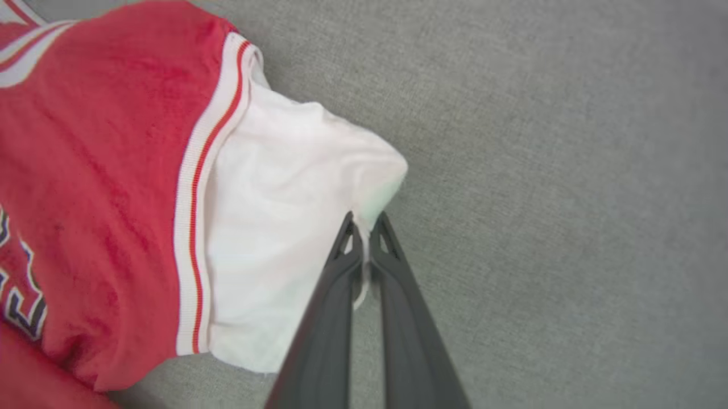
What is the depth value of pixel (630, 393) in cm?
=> It's about 16cm away.
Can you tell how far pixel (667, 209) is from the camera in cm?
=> Roughly 16cm.
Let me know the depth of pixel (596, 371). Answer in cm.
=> Close to 16cm.
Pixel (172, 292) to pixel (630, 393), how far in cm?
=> 28cm or so.
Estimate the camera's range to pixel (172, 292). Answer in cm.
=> It's 14cm away.
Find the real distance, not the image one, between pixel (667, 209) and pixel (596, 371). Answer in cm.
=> About 11cm.
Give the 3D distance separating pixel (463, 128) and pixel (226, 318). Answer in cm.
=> Just about 16cm.
